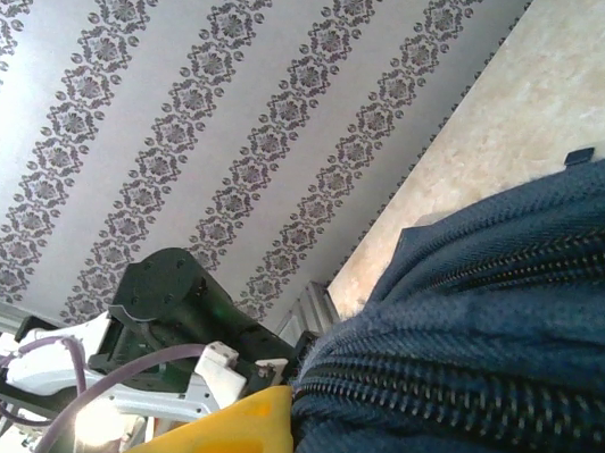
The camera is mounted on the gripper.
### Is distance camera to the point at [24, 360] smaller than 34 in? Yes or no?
Yes.

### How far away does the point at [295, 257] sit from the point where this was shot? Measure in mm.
819 mm.

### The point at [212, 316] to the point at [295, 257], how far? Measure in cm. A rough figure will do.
52 cm.

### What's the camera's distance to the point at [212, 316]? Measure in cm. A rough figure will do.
31 cm.

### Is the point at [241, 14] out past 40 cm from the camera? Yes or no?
Yes.

